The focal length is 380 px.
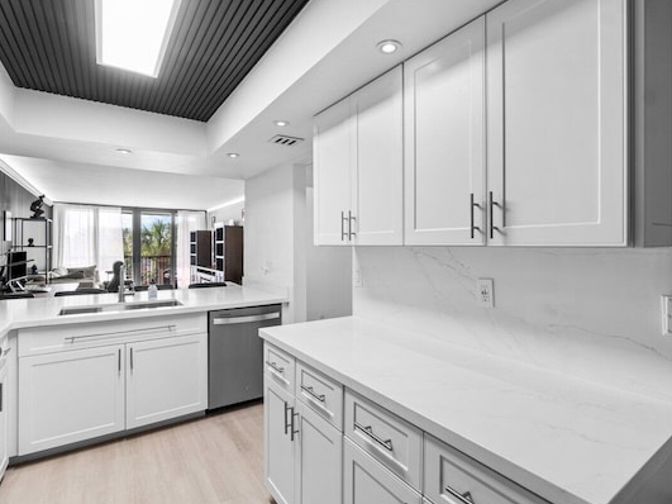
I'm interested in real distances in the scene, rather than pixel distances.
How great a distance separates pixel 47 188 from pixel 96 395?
6.30 meters

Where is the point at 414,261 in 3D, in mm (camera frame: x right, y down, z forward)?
(399, 47, 1902)

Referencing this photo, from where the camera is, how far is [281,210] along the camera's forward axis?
359cm

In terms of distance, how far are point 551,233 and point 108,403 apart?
2870 millimetres

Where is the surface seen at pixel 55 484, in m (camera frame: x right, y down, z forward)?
(-1.58, 1.31, 2.24)

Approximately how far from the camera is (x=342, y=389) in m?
1.38

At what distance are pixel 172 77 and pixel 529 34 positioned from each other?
2.13 m

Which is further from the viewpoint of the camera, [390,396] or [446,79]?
[446,79]

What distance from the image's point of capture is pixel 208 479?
7.40ft

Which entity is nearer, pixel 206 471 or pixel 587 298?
pixel 587 298

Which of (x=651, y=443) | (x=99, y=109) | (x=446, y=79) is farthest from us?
(x=99, y=109)

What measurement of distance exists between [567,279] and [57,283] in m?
8.00

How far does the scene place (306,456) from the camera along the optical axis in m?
1.58

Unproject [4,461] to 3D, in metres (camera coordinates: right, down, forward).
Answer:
(-1.89, 1.19, 2.27)

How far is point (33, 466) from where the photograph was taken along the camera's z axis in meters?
2.42

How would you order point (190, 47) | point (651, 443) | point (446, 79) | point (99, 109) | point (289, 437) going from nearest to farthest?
point (651, 443), point (446, 79), point (289, 437), point (190, 47), point (99, 109)

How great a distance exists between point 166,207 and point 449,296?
9.69m

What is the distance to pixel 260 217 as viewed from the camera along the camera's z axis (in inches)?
158

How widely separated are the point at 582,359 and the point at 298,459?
1.19m

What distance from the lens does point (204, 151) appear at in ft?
10.7

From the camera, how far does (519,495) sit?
80cm

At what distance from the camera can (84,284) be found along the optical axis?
6238 millimetres

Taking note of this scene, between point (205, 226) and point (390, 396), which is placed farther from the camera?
point (205, 226)
